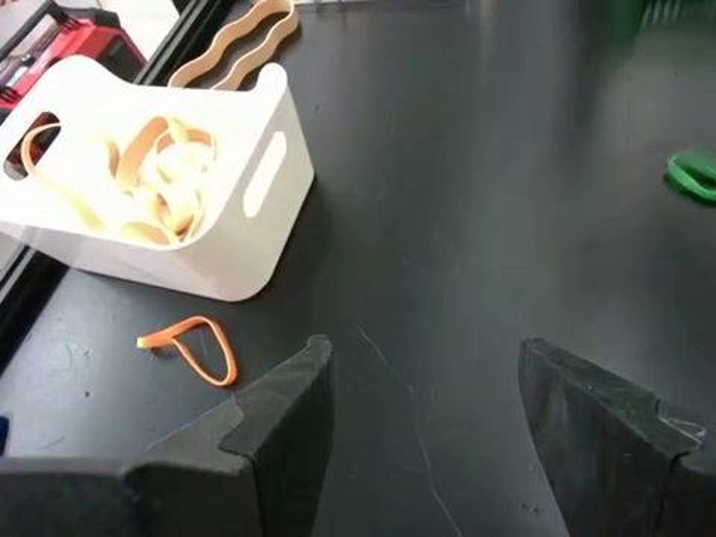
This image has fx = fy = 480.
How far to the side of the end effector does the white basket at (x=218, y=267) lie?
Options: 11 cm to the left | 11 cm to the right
11 cm to the left
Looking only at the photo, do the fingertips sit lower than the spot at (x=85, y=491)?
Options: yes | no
no
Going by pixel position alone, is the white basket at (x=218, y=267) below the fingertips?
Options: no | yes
no
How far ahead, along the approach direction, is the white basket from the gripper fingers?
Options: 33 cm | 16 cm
16 cm
